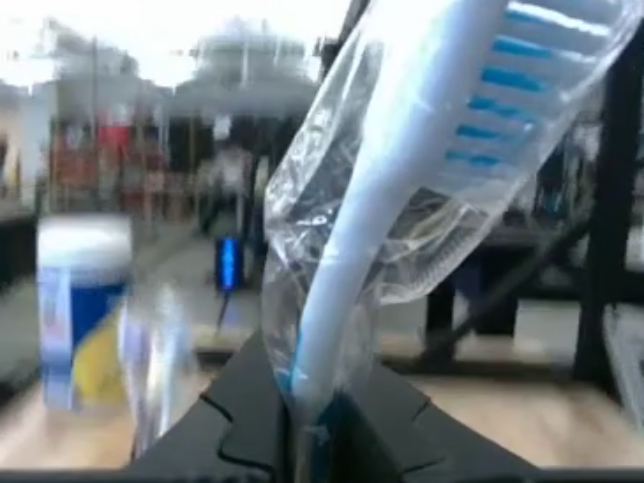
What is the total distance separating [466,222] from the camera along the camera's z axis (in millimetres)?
82

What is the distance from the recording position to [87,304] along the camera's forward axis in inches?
19.61

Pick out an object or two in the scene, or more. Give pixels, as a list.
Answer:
- plastic-wrapped toothbrush (452, 126)

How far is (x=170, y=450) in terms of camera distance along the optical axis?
6.0cm

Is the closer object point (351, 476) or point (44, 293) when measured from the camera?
point (351, 476)

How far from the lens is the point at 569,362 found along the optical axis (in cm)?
65.0

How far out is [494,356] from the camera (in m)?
0.649

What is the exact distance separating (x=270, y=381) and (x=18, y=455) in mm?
411

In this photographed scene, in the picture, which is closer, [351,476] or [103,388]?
[351,476]

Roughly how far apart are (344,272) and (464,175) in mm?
20

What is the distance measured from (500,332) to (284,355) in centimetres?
68.3

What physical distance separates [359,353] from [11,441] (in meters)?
0.436

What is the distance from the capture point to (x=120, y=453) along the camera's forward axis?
1.372 ft

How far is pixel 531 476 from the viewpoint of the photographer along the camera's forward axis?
3.9cm

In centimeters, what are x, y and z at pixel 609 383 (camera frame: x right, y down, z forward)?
(28.8, 14.5, 61.7)

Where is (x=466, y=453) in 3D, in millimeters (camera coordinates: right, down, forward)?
(15, 23, 63)

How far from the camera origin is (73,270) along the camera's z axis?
0.492 metres
